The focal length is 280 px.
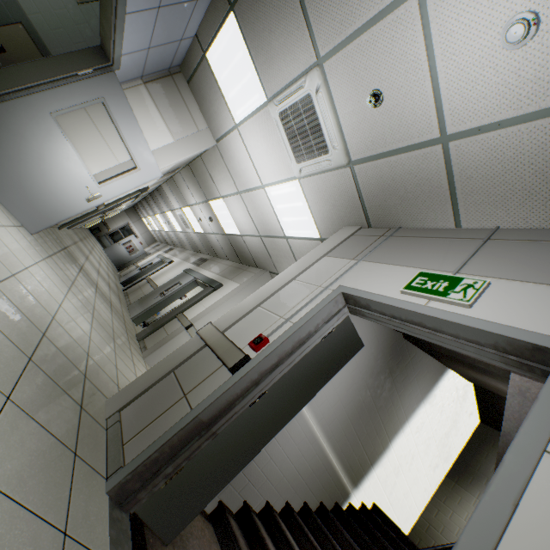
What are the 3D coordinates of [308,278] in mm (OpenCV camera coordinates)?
(351, 41, 2920)

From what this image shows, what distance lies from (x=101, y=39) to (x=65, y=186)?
189 cm

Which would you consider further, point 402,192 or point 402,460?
point 402,460

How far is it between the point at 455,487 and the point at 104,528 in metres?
7.16

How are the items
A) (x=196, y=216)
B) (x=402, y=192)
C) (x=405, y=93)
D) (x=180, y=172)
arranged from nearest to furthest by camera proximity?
1. (x=405, y=93)
2. (x=402, y=192)
3. (x=180, y=172)
4. (x=196, y=216)

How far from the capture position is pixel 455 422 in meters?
5.93

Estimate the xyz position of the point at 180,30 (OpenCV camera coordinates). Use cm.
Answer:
(-124, -321, 361)

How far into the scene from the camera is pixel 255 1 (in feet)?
9.30

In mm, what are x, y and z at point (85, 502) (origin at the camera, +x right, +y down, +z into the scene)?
(-979, 1174, 1421)

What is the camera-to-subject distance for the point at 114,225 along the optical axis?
19.9 metres

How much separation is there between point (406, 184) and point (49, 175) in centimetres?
442

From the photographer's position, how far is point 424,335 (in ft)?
6.10

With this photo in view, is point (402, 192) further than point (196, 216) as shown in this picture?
No

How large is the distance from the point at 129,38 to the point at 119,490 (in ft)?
14.7

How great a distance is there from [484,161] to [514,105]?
383mm

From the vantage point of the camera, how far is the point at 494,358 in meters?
1.52

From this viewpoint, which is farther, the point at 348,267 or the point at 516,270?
the point at 348,267

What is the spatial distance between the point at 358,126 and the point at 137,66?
3.45 m

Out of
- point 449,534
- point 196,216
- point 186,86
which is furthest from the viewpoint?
point 196,216

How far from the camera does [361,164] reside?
2.96m

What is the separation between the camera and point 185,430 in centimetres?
183

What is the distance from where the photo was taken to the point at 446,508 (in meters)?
5.59

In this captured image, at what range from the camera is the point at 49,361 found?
2039 mm
